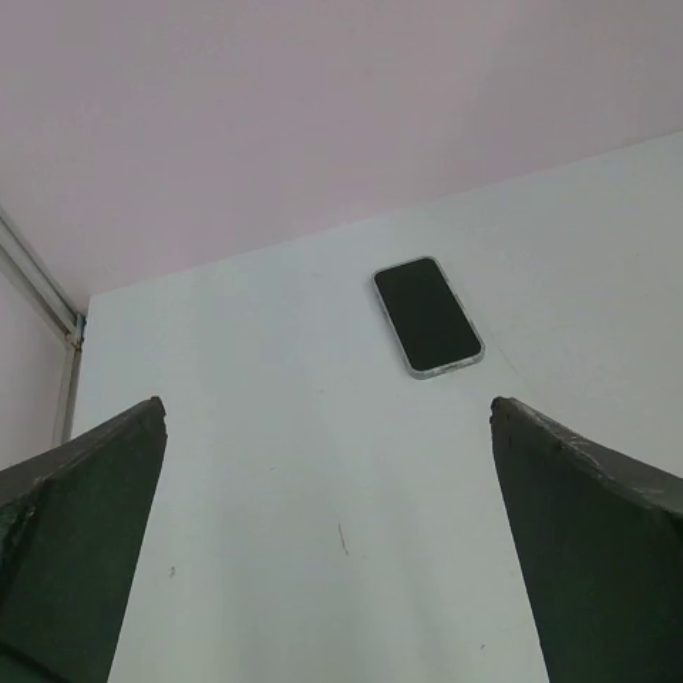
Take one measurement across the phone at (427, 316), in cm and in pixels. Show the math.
True size ≈ 7.5 cm
Opposite edges: (393, 331), (460, 303)
Size in the image = √((460 − 393)² + (331 − 303)²) = 73 px
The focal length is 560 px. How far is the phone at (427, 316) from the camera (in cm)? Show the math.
Depth = focal length × true size ÷ size in the image = 560 × 7.5 ÷ 73 = 57.5 cm
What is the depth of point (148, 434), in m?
0.138
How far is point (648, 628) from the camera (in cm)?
7.7
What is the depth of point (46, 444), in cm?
59.3
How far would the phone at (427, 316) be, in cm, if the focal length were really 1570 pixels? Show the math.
Depth = focal length × true size ÷ size in the image = 1570 × 7.5 ÷ 73 = 161.3 cm
